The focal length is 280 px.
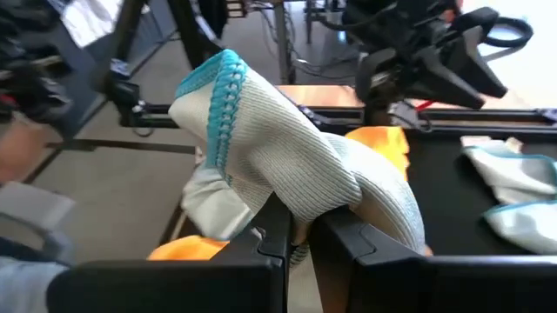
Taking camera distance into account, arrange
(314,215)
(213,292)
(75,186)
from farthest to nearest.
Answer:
1. (75,186)
2. (314,215)
3. (213,292)

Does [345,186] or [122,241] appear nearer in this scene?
[345,186]

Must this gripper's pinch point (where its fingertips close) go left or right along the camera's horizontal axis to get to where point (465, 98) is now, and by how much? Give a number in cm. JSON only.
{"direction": "right", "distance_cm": 19.1}

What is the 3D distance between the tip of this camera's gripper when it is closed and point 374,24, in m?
0.308

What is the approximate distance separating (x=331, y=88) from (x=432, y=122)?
0.270m

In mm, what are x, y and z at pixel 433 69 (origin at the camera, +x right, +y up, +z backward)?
(170, 95, -306)

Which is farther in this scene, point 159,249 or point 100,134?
point 100,134

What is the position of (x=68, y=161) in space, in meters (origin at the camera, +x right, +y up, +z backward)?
(-1.542, -0.030, -2.072)

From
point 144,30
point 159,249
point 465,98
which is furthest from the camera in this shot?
point 144,30

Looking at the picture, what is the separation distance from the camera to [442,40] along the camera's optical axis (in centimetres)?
32.6

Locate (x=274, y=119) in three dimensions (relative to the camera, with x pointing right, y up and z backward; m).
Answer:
(-0.001, 0.013, -0.095)

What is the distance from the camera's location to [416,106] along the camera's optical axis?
0.611m

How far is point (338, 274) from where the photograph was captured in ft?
0.231

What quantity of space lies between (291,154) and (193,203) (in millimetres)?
478

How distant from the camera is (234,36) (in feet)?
9.437

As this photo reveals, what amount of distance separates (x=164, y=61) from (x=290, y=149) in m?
3.266

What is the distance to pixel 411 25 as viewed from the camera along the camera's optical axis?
312 mm

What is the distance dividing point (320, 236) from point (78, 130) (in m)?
2.813

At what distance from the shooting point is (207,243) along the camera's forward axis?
429 mm

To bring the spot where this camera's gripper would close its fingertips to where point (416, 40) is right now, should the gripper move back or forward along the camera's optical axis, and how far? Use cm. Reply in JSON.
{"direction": "forward", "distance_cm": 20.7}

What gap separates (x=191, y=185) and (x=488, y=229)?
1.713 ft

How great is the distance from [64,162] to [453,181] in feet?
8.044

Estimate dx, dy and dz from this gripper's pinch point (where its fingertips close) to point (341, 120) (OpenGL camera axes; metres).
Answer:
(0.135, 0.102, -0.536)

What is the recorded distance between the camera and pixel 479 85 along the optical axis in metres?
0.319

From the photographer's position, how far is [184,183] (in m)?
1.791

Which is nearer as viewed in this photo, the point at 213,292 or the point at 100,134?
the point at 213,292

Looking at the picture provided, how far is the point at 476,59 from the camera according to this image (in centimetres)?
31.1
